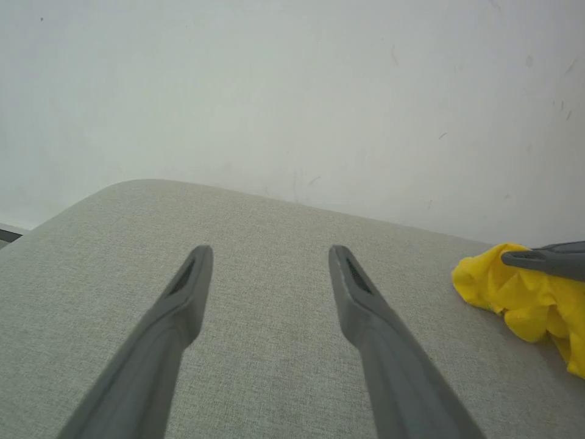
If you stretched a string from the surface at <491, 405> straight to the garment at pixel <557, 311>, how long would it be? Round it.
4 in
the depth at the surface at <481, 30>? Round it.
17 in
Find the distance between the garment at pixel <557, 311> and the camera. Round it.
9 in
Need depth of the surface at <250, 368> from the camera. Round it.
8 in
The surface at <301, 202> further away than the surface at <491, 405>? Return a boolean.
true
